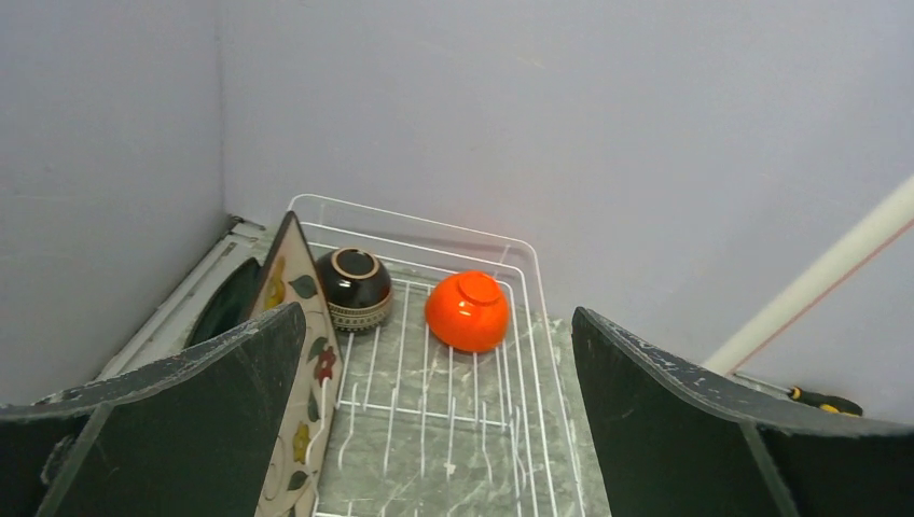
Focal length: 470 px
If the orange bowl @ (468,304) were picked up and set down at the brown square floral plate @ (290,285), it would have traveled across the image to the left.
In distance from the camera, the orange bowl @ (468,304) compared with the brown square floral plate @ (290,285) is farther.
